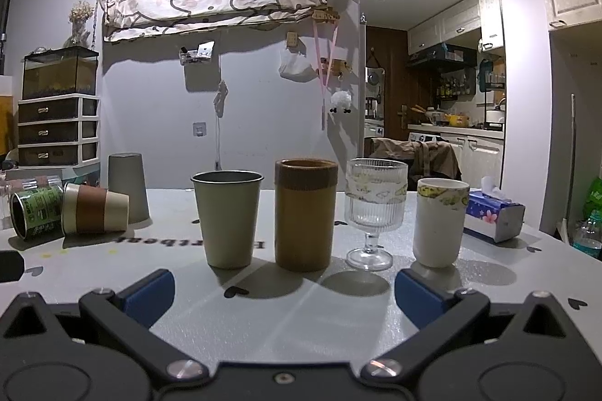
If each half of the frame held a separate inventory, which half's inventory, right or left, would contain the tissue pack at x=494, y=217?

right

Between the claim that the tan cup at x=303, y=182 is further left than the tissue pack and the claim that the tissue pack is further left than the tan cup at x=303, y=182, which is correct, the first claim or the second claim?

the first claim

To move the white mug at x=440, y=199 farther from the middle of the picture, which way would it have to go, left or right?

right

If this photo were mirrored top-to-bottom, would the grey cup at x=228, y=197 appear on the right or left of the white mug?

left

